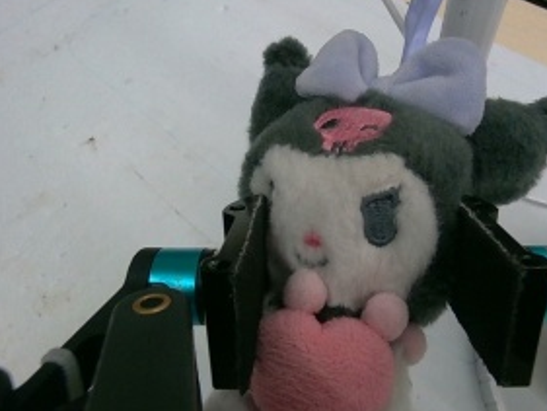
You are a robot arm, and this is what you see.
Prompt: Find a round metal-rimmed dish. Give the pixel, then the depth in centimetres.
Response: I can't tell, because I don't see any round metal-rimmed dish.

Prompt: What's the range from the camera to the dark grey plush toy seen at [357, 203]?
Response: 8.7 centimetres

